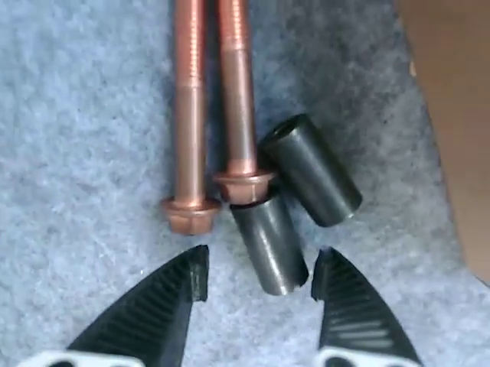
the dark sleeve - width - 1.7 centimeters
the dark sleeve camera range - 10.9 centimeters
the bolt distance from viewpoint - 10.3 centimeters
